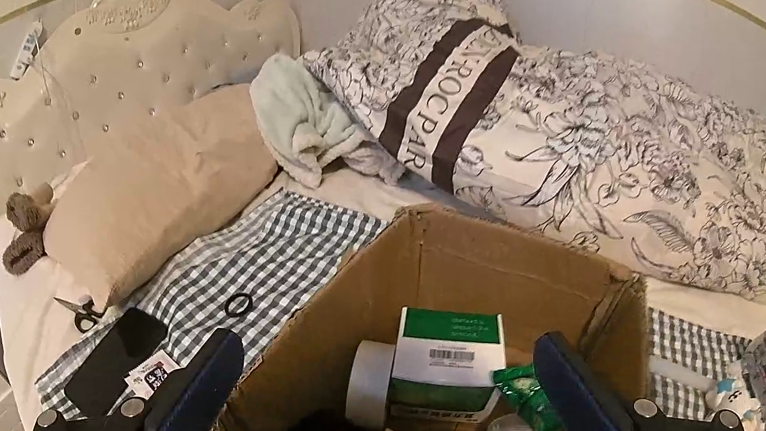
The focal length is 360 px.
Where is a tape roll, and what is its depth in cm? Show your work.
Location: (370, 381)
Edge pixels: (348, 382), (388, 387)
Apparent size = √((388 - 348)² + (387 - 382)²) = 40 px
Physical size ≈ 3.0 cm
Distance from the camera = focal length × physical size / apparent size = 360 × 3.0 / 40 = 27.0 cm
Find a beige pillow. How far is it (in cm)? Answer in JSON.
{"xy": [160, 195], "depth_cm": 45.7}
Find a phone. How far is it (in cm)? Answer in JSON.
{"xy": [115, 364], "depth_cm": 30.9}
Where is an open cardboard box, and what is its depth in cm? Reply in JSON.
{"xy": [516, 264], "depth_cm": 30.6}
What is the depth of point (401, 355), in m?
0.273
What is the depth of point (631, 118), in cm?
46.4
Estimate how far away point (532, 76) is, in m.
0.511
